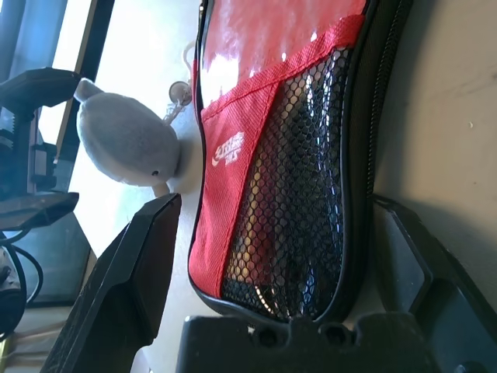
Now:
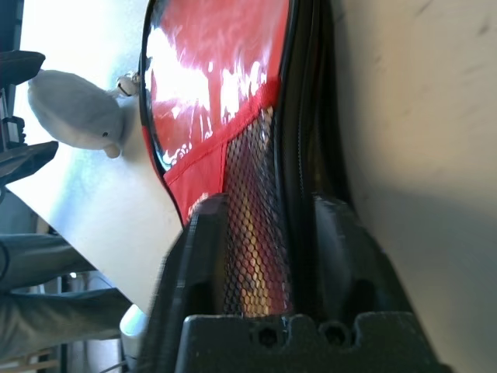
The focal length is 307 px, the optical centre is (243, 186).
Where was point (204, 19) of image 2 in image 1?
[300, 24]
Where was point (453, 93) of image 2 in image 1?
out of view
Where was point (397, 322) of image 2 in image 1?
on the gripper
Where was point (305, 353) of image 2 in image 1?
on the gripper
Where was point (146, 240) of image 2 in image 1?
[187, 305]
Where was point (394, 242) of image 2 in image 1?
out of view
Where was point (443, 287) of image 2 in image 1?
out of view
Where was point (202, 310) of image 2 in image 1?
on the gripper
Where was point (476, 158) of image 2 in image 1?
out of view
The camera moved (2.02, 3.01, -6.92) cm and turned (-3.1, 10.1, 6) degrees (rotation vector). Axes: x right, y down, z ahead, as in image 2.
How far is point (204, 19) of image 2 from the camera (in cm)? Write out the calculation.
Same point in image 1: (300, 24)
Lens distortion: small
Corrected for the turn = (300, 24) rotated by (3.1, -10.1, -6) degrees = (228, 2)
Shift in x = 228 - 204 = 24 px
Pixels from centre = 228 - 243 = -15 px
Depth = (focal length × move right - pixels from centre × move ahead) / shift = (307 × 2.02 - (-15) × (-6.92)) / 24 = (620.14 - 103.8) / 24 = 516.34 / 24 = 21.5 cm
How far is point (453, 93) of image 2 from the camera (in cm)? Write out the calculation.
Same point in image 1: out of view, so can't triangulate
Estimated depth ≈ 12.7 cm
